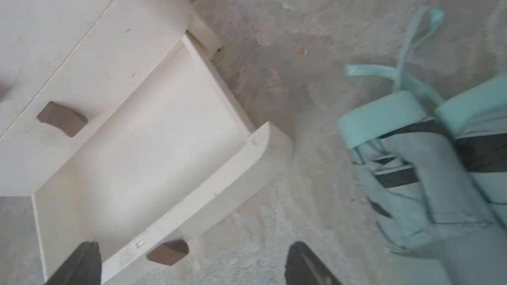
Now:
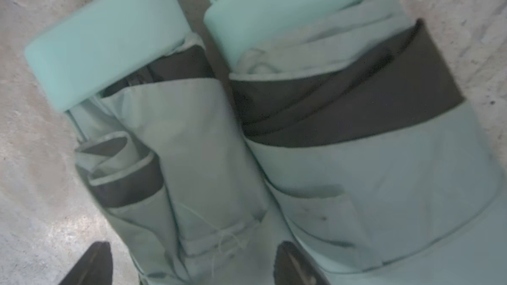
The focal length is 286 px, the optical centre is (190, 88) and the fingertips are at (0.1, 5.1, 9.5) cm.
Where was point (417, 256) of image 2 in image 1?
out of view
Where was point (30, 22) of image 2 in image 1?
[324, 114]
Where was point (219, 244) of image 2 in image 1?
[460, 223]
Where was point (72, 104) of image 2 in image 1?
[360, 143]
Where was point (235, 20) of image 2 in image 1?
[457, 109]
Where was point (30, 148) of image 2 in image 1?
[314, 178]
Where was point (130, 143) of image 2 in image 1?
[398, 158]
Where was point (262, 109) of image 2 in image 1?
[479, 153]
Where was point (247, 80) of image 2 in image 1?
[468, 137]
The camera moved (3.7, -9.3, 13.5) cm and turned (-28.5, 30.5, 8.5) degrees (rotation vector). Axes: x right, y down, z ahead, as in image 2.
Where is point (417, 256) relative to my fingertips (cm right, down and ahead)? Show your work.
Same point in image 1: out of view, so can't triangulate
Depth ≈ 9.2 cm
Right of the camera ≈ 7.3 cm
Down from the camera ≈ 5.0 cm
From the fingertips = (right, down, depth) − fingertips = (7.3, 5.0, 9.2) − (0.1, 5.1, 9.5) = (7.2, -0.1, -0.3) cm
Is that point where the fingertips would close? no
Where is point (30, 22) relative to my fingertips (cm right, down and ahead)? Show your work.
Same point in image 1: (324, 114)
Lens distortion: small
Without the rotation = (324, 114) rotated by (28.5, -30.5, -8.5) degrees = (156, -43)
Shift in x = 156 − 30 = 126 px
Pixels from centre = 156 − 190 = -34 px
Depth = (focal length × move right − pixels from centre × move ahead) / shift = (286 × 3.7 − (-34) × 13.5) / 126 = (1058.2 − (-459)) / 126 = 1517.2 / 126 = 12.0 cm
Right of the camera ≈ -6.7 cm
Down from the camera ≈ -2.6 cm
From the fingertips = (right, down, depth) − fingertips = (-6.7, -2.6, 12.0) − (0.1, 5.1, 9.5) = (-6.8, -7.7, 2.5) cm
Is that point where the fingertips would close? no
